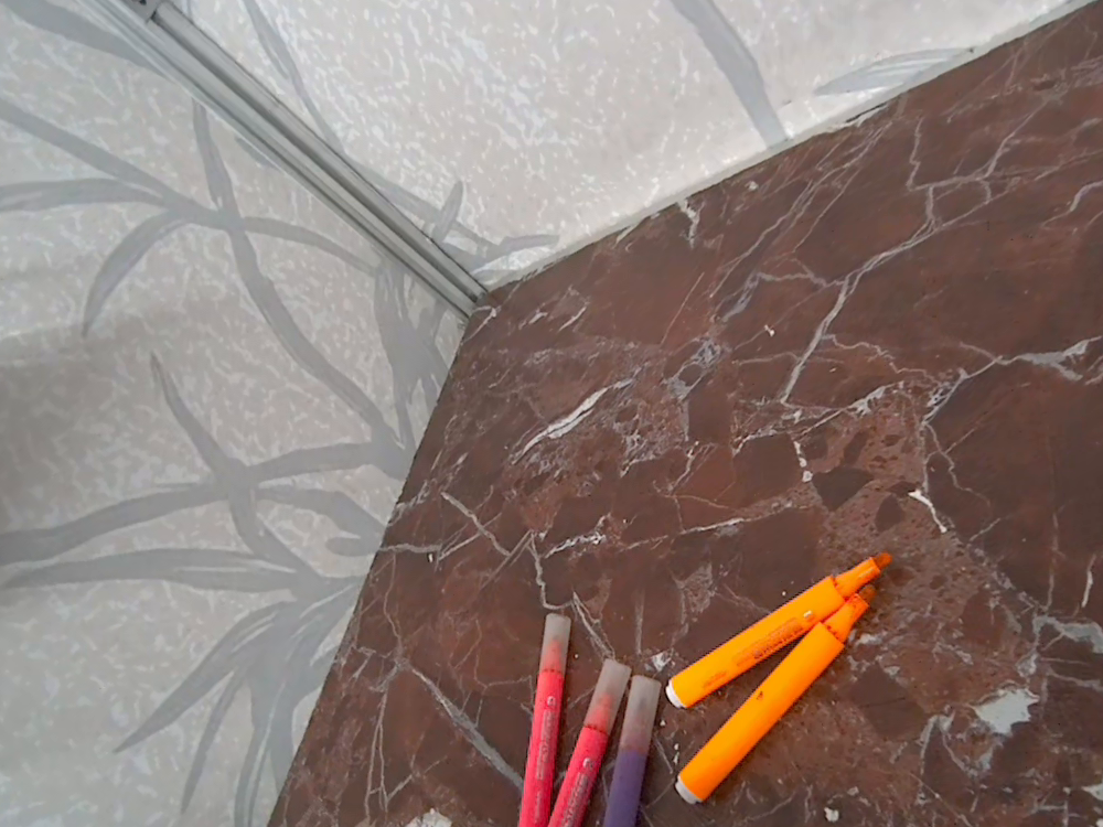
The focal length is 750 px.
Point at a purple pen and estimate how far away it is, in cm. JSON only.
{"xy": [622, 807], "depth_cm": 36.1}
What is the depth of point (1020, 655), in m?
0.283
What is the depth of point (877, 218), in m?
0.438
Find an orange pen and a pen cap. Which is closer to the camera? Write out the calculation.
Orange pen: at (821, 646), depth ≈ 32.7 cm
Pen cap: at (614, 674), depth ≈ 40.5 cm
Depths: 32.7 < 40.5
Closer to the camera: orange pen
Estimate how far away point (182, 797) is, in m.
0.621
